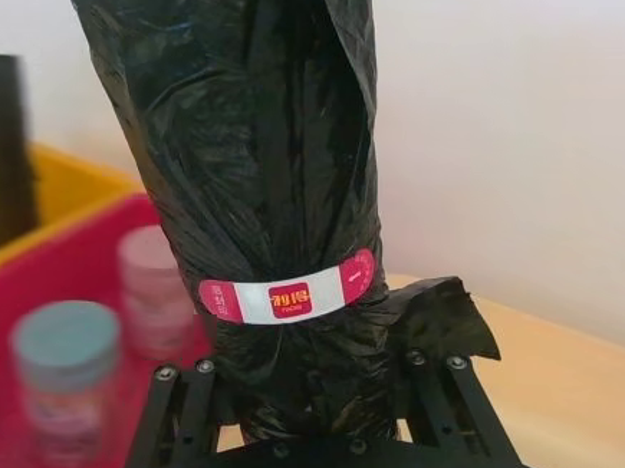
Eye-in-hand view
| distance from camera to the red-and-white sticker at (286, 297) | 11 centimeters |
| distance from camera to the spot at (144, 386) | 36 centimeters |
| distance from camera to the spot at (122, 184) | 45 centimeters |
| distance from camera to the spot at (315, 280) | 11 centimeters |
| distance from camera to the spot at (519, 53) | 33 centimeters |
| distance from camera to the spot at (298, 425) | 13 centimeters |
